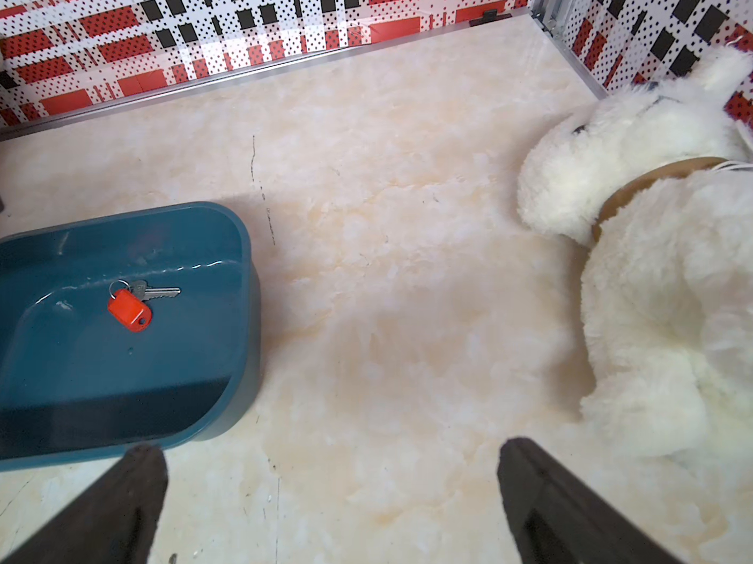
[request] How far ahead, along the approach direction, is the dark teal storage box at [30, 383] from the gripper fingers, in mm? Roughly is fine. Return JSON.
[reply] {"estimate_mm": 164}
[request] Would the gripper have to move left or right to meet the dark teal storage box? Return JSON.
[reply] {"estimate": "left"}
